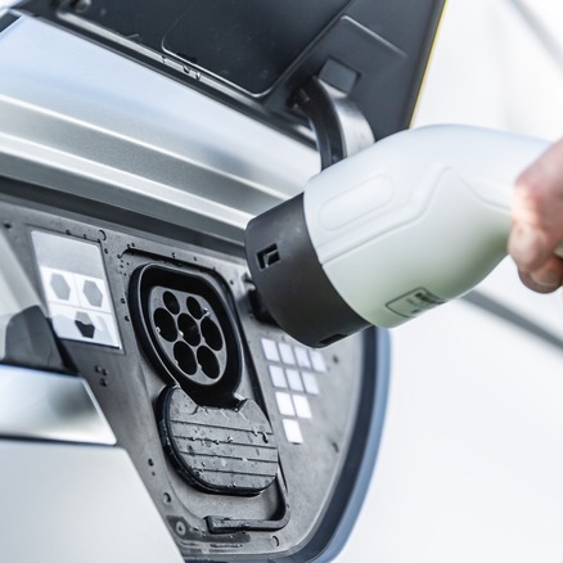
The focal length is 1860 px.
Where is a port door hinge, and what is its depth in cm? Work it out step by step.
Position in the image: (334, 113)
Edge pixels: (324, 63), (343, 158)
Size in the image = √((343 - 324)² + (158 - 63)²) = 97 px
Actual size ≈ 5.3 cm
Distance = focal length × actual size / size in the image = 1860 × 5.3 / 97 = 101.6 cm
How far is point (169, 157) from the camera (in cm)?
95.5
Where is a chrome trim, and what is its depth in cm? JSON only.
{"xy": [116, 134], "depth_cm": 92.5}
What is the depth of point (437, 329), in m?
1.147
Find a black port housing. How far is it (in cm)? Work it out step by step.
Position in the image: (188, 332)
Edge pixels: (144, 265), (233, 402)
Size in the image = √((233 - 144)² + (402 - 265)²) = 163 px
Actual size ≈ 8.5 cm
Distance = focal length × actual size / size in the image = 1860 × 8.5 / 163 = 97.0 cm
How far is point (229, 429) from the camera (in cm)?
94.7
